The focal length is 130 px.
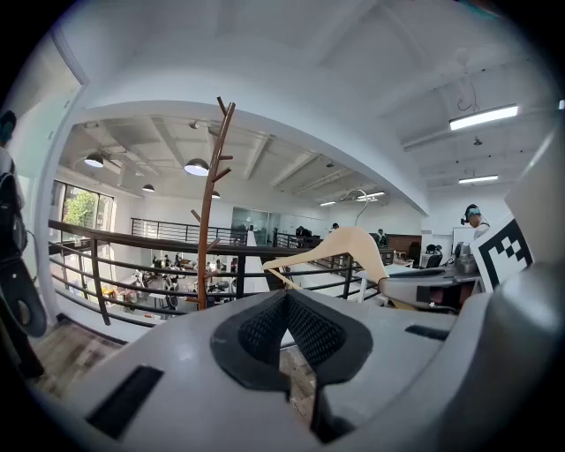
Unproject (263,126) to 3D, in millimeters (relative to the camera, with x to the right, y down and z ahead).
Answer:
(-203, -993, 1162)

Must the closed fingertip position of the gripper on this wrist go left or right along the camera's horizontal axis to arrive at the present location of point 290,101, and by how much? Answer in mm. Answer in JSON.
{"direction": "right", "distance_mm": 60}

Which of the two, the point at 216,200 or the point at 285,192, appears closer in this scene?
the point at 216,200

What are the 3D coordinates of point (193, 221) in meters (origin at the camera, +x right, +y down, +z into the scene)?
(-4.054, -0.172, 5.372)

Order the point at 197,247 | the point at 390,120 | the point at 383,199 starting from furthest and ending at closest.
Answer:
1. the point at 383,199
2. the point at 390,120
3. the point at 197,247

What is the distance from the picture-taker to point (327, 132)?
1.323 metres

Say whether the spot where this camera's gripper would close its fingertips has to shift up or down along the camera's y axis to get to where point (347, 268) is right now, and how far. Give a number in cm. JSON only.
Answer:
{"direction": "down", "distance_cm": 47.5}

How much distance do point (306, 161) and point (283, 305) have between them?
4.743 meters

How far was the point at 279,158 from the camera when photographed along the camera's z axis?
455.0 centimetres

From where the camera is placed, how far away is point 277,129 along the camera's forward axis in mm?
1193

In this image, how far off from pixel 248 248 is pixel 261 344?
3.281 feet

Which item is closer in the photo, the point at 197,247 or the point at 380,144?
the point at 197,247

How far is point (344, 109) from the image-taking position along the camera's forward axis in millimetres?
1449

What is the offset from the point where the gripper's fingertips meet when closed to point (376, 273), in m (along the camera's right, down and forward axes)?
(0.132, 0.020, 0.062)

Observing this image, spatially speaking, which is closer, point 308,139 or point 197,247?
point 197,247

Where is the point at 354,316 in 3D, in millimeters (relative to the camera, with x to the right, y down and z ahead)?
(42, 54, 64)

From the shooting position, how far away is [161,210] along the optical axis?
4.708 meters

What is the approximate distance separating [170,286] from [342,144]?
665.0 cm

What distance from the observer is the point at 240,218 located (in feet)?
20.307

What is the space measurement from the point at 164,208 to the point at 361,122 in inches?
286.42

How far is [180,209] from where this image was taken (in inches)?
200.28

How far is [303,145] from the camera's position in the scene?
4.659ft

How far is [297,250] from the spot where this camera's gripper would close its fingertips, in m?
1.121

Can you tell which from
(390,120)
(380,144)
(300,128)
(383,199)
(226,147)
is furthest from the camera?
(383,199)

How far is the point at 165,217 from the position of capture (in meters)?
4.805

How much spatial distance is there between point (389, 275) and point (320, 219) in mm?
6990

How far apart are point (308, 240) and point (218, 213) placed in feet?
13.693
